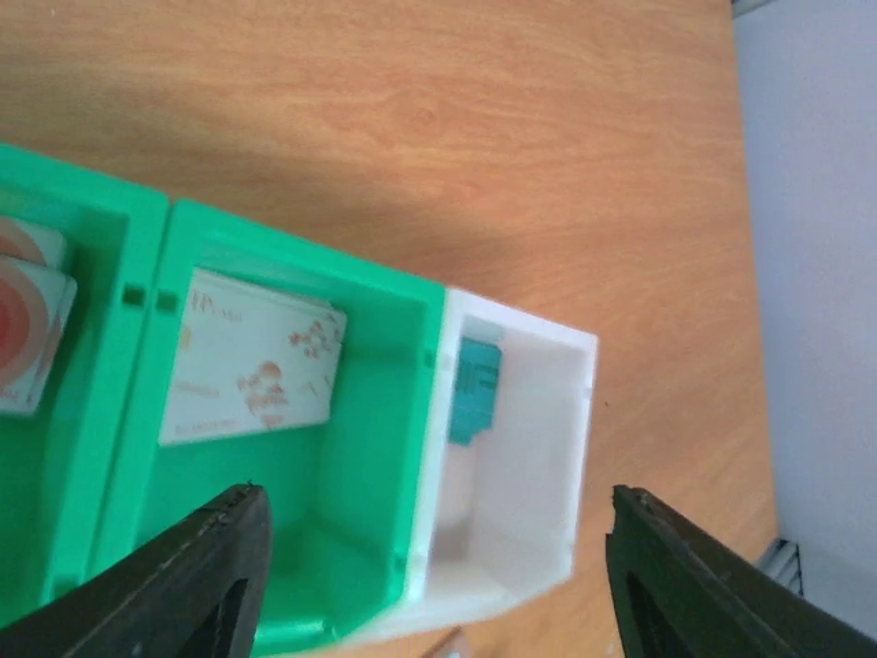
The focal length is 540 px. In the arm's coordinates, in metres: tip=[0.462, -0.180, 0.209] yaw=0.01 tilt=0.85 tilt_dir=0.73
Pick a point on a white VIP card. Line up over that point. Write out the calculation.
White VIP card: pixel (261, 348)
Going straight down, the gripper lands at: (172, 421)
Gap right in the image ≈ 0.038 m
Gap up in the image ≈ 0.033 m
Image right, in the arm's axes = (cos(yaw), sin(yaw)) = (cos(0.01), sin(0.01)) = (1.000, 0.010)
Image up, in the arm's axes = (-sin(yaw), cos(yaw)) = (-0.010, 1.000)
Move = gap right × image right + gap up × image up = 0.038 × (1.000, 0.010) + 0.033 × (-0.010, 1.000) = (0.038, 0.033) m
Target = tip + move = (0.462, -0.180) + (0.038, 0.033) = (0.500, -0.147) m
Distance to move = √(0.038² + 0.033²) = 0.050 m
Lined up to begin with (within 0.02 m)? 0.050 ≥ 0.02, so no
